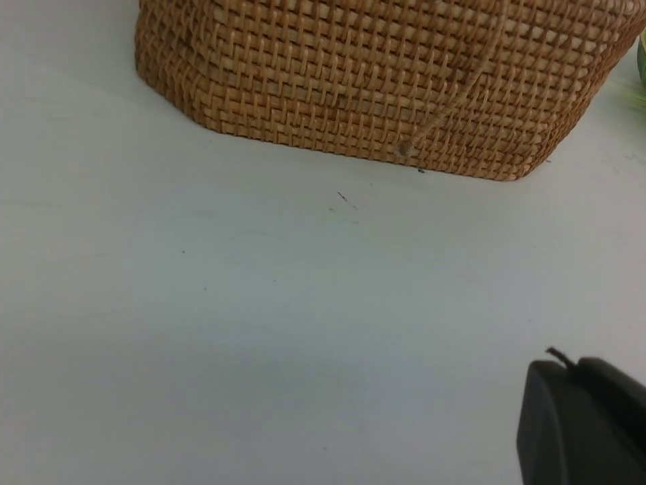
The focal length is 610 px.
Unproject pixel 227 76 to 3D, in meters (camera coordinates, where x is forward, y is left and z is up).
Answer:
(0.295, 0.046, 0.080)

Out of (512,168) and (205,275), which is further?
(512,168)

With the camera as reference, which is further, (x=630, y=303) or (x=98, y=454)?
(x=630, y=303)

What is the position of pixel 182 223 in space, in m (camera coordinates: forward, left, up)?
(0.266, 0.061, 0.008)

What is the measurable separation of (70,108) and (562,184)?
30.3 centimetres

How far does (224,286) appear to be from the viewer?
0.819 feet

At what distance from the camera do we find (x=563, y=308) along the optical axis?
315 millimetres

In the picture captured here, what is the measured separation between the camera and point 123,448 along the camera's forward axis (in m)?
0.191

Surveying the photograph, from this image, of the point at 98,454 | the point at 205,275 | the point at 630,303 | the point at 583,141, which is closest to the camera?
the point at 98,454

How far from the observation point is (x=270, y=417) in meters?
0.215

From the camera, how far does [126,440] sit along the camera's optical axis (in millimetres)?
192

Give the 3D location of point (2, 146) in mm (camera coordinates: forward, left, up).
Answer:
(263, 136, 41)

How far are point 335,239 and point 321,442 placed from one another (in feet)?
0.349

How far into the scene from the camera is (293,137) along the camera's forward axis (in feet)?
1.056

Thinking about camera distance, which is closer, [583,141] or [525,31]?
[525,31]

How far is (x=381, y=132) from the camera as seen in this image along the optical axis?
32.4 cm

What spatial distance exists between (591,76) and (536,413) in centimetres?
25.1

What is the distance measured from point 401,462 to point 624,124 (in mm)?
405

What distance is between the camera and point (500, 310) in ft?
0.972

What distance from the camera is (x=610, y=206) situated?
1.332 ft

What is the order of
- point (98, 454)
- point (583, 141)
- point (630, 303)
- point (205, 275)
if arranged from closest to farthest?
point (98, 454) → point (205, 275) → point (630, 303) → point (583, 141)

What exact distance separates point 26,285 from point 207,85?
0.133 m
